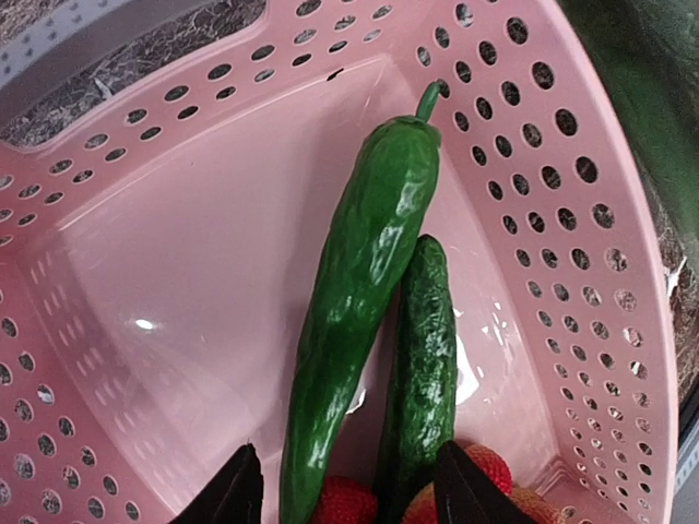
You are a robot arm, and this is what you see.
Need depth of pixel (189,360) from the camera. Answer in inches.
5.4 in
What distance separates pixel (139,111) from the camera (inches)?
3.8 in
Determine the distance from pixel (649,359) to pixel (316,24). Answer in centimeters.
15.5 cm
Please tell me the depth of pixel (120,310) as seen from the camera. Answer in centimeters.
13.2 cm
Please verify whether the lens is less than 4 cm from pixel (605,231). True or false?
false
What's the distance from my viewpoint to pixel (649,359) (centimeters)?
9.3 cm
